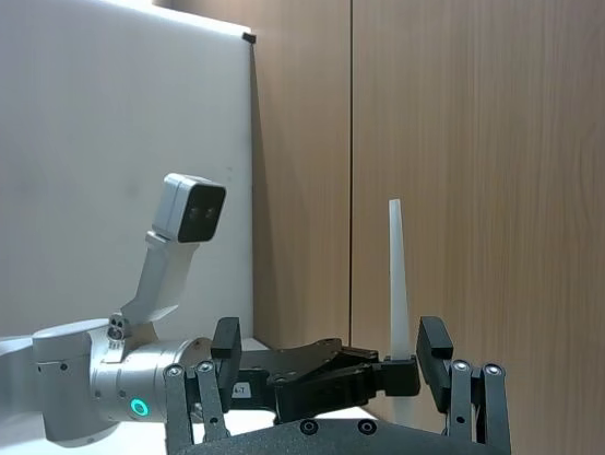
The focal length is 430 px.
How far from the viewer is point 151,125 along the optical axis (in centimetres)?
82.6

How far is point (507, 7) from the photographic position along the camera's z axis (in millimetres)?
423

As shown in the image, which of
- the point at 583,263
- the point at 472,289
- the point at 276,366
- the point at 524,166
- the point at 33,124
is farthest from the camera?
the point at 33,124

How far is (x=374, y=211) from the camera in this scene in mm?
613

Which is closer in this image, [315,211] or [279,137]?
[315,211]

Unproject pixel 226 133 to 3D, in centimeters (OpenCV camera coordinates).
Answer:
(-15.9, -19.6, 90.5)

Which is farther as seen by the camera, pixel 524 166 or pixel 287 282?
pixel 287 282

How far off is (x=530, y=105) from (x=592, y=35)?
0.233 ft

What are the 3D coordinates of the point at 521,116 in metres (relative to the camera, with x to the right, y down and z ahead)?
(0.212, -0.108, 0.416)

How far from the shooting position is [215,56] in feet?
2.875

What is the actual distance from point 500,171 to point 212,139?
1.996ft

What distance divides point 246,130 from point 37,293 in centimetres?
50.8

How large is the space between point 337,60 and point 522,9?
0.986 feet

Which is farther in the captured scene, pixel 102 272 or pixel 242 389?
pixel 102 272

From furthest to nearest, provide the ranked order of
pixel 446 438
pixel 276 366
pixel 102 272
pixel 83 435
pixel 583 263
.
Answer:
pixel 102 272, pixel 583 263, pixel 83 435, pixel 276 366, pixel 446 438

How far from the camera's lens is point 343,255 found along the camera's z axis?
0.679 m

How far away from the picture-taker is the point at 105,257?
2.647 feet

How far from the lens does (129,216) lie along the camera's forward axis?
0.822 m

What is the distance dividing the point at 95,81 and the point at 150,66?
0.340ft

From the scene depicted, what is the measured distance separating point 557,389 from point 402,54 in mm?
418

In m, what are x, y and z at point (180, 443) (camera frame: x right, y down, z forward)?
(-0.036, 0.065, 0.126)

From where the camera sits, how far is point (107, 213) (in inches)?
31.56

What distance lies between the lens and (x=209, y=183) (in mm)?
287
